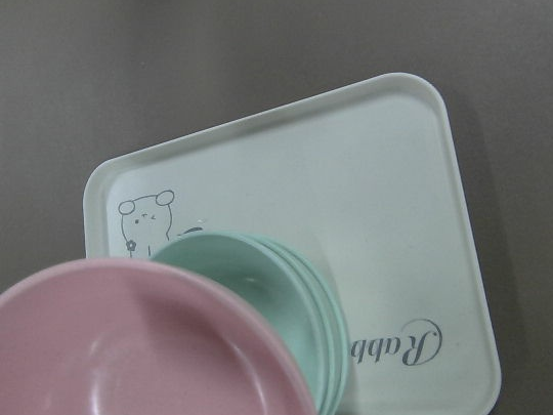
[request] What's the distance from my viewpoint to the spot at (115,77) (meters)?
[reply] Approx. 0.434 m.
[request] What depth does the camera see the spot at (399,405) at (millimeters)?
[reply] Approx. 294 mm.
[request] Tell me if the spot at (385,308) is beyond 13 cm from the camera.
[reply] Yes.
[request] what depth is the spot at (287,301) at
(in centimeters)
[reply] Approx. 28.5 cm.
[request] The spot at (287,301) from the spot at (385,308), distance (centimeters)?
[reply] Approx. 6.7 cm.
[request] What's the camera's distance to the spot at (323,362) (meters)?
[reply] Approx. 0.251 m.
